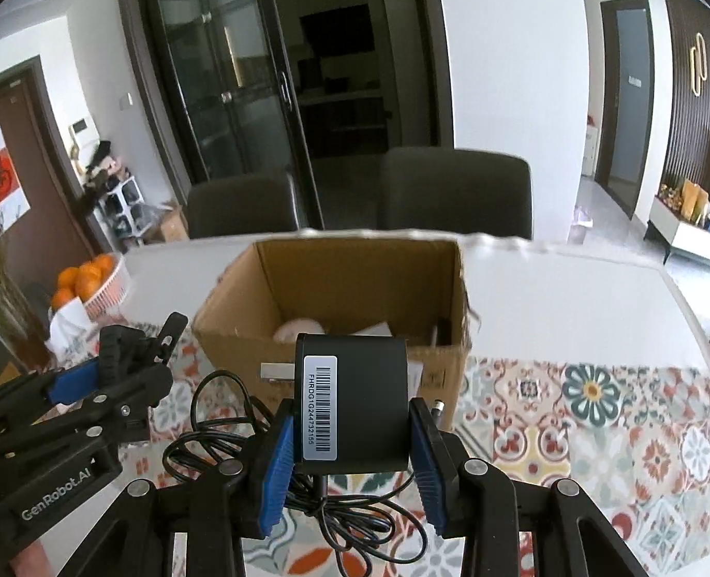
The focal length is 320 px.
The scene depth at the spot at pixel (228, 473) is 66 millimetres.
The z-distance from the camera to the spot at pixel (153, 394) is 130 millimetres.
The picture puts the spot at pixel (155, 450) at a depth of 320 millimetres.
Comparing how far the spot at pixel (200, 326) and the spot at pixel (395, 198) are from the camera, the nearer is the spot at pixel (200, 326).
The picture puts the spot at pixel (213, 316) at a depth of 292 millimetres.
